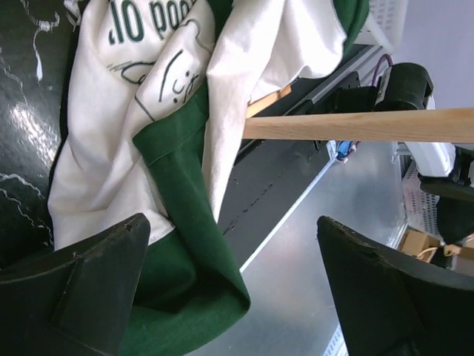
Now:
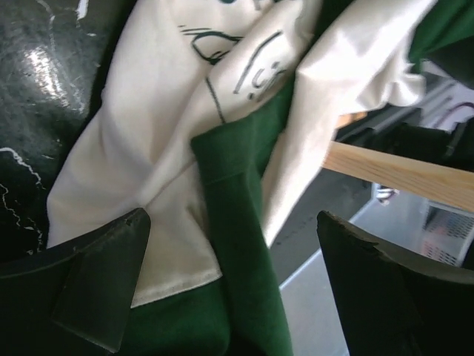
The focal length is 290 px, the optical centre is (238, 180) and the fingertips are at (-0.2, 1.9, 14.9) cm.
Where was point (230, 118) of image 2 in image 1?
[159, 118]
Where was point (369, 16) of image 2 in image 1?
[240, 25]
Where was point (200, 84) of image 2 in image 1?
[131, 102]
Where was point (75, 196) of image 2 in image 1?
[65, 197]
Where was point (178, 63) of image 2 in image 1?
[112, 91]
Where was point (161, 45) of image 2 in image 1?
[97, 83]
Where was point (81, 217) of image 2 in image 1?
[73, 211]
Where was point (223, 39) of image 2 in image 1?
[144, 66]
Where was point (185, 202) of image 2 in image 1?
[141, 182]
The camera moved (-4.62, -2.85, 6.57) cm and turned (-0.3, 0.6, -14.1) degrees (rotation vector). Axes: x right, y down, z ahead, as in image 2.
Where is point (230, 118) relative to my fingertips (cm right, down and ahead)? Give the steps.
In image 1: (159, 118)
Lens distortion: small
Corrected for the turn = (159, 118) rotated by (0.3, -0.6, 14.1) degrees = (173, 98)
Shift in x = 173 - 230 = -57 px
Pixels from centre = 173 - 238 = -65 px
Depth = (focal length · move right - pixels from centre · move ahead) / shift = (290 · (-4.62) - (-65) · 6.57) / (-57) = (-1339.8 - (-427.05)) / (-57) = -912.75 / (-57) = 16.0 cm
Right of the camera = (x - centre x) · depth / focal length = (230 - 238) · 16.0 / 290 = -0.4 cm
Down from the camera = (y - centre y) · depth / focal length = (118 - 180) · 16.0 / 290 = -3.4 cm
From the fingertips = (right, down, depth) - fingertips = (-0.4, -3.4, 16.0) - (-0.2, 1.9, 14.9) = (-0.2, -5.3, 1.1) cm
Between the fingers? no
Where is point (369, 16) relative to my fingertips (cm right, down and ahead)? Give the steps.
In image 1: (240, 25)
Lens distortion: small
Corrected for the turn = (240, 25) rotated by (0.3, -0.6, 14.1) degrees = (275, 28)
Shift in x = 275 - 369 = -94 px
Pixels from centre = 275 - 238 = 37 px
Depth = (focal length · move right - pixels from centre · move ahead) / shift = (290 · (-4.62) - 37 · 6.57) / (-94) = (-1339.8 - 243.09) / (-94) = -1582.89 / (-94) = 16.8 cm
Right of the camera = (x - centre x) · depth / focal length = (369 - 238) · 16.8 / 290 = 7.6 cm
Down from the camera = (y - centre y) · depth / focal length = (16 - 180) · 16.8 / 290 = -9.5 cm
From the fingertips = (right, down, depth) - fingertips = (7.6, -9.5, 16.8) - (-0.2, 1.9, 14.9) = (7.8, -11.4, 1.9) cm
Between the fingers? no
